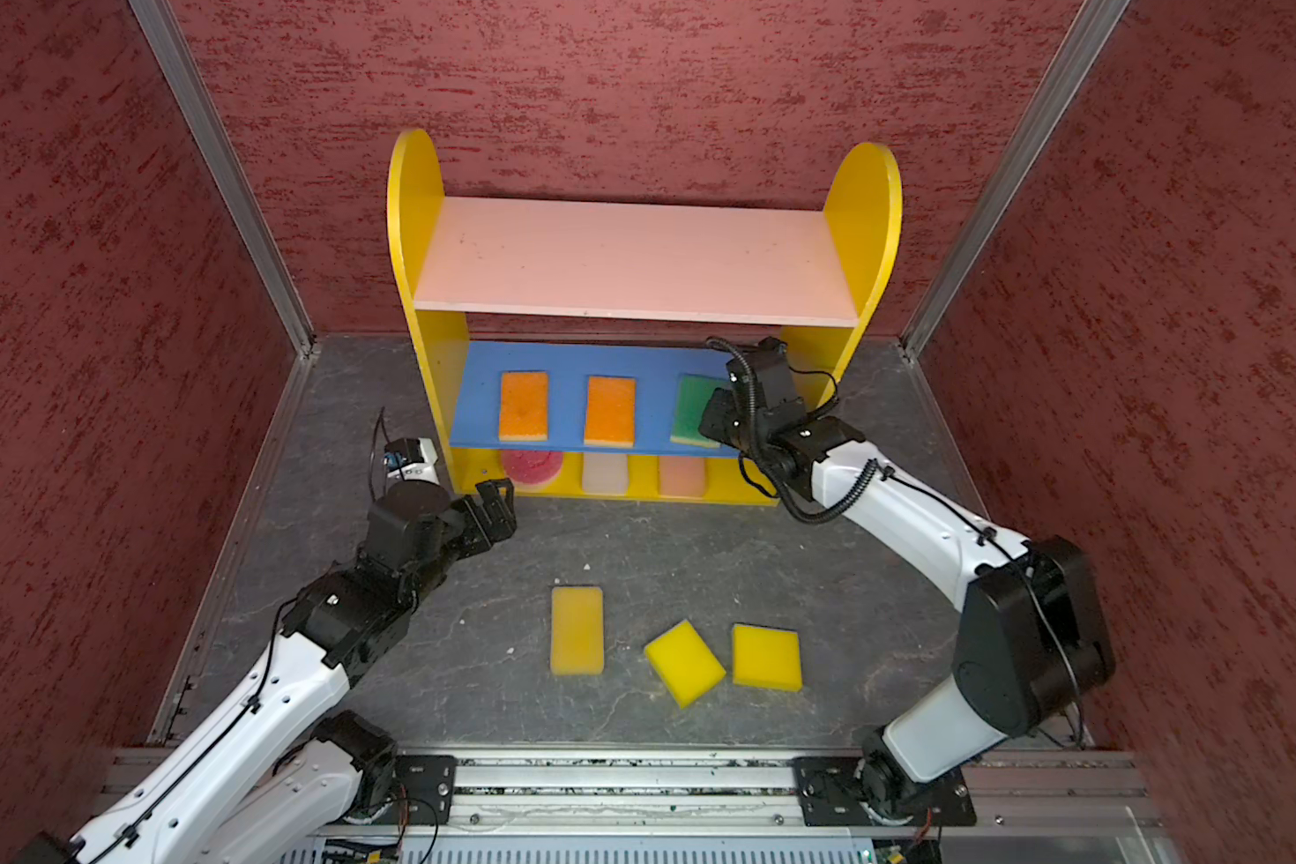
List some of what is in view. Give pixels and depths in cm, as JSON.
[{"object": "orange sponge", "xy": [608, 401], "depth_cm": 93.7}, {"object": "orange sponge", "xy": [524, 397], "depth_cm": 93.9}, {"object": "pale yellow sponge", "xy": [577, 616], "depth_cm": 87.9}, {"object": "white sponge", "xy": [604, 473], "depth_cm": 99.6}, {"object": "peach orange sponge", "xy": [678, 476], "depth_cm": 100.1}, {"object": "bright yellow square sponge", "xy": [761, 658], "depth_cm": 84.8}]
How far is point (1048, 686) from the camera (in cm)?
45.3
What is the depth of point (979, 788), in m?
0.775
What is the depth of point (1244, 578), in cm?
64.8
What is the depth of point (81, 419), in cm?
71.6
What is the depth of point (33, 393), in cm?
65.6
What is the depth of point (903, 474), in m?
0.568
